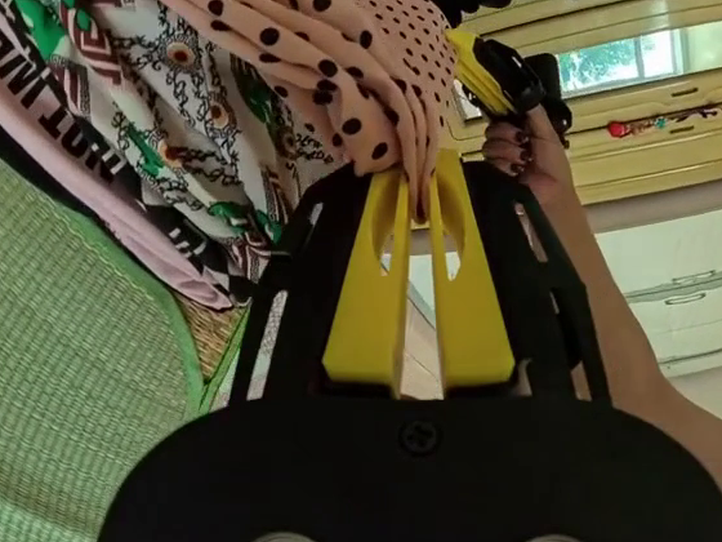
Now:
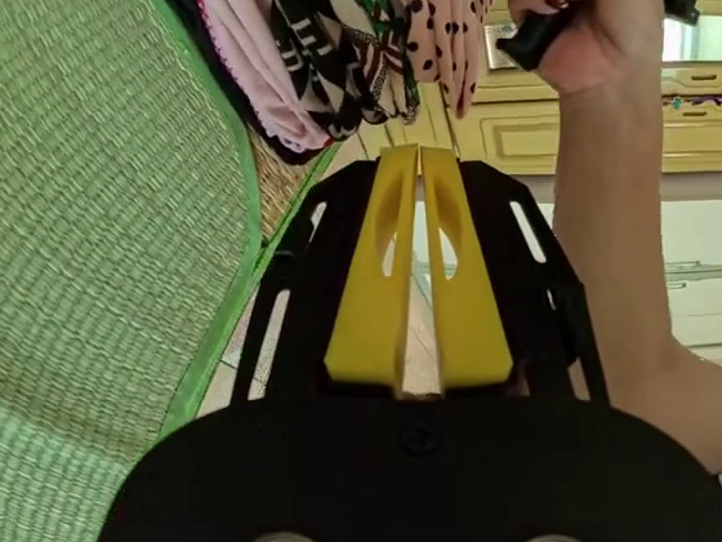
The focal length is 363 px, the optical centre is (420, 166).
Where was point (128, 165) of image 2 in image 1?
[79, 347]
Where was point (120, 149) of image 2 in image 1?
[70, 337]
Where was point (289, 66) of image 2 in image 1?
[185, 253]
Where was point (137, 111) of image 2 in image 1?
[72, 304]
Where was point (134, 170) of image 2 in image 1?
[85, 351]
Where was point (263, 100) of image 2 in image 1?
[173, 277]
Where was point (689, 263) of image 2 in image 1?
[703, 274]
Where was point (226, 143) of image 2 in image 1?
[155, 311]
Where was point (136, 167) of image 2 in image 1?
[86, 348]
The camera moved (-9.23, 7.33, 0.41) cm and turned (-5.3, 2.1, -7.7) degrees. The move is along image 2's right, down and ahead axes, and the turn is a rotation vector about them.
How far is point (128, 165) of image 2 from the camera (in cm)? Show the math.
Same point in image 1: (79, 347)
Lens distortion: too large to triangulate
Depth ≈ 14.9 cm
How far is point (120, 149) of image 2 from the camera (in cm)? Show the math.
Same point in image 1: (70, 337)
Lens distortion: too large to triangulate
Depth ≈ 14.5 cm
